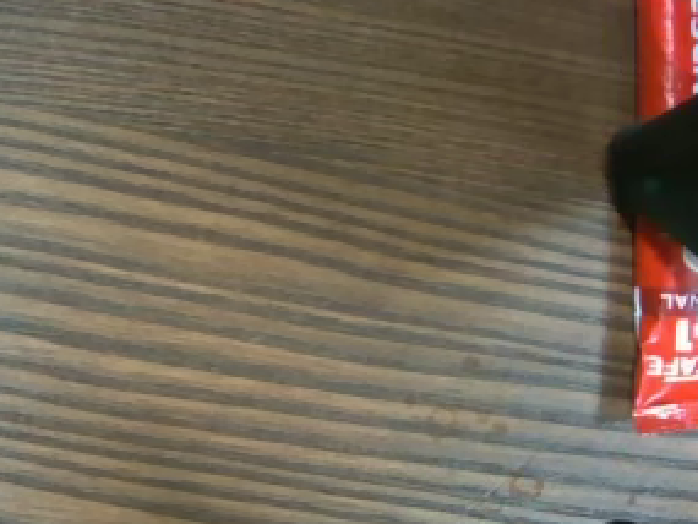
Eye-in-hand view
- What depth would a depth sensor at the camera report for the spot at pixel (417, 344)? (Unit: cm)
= 21.3
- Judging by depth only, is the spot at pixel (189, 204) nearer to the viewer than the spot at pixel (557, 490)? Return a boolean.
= true
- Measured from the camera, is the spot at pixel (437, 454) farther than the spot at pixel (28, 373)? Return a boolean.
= true
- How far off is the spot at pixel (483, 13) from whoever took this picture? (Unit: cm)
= 21.2
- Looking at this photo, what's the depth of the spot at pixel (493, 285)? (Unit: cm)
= 21.8
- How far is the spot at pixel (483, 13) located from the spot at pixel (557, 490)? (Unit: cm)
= 12.9
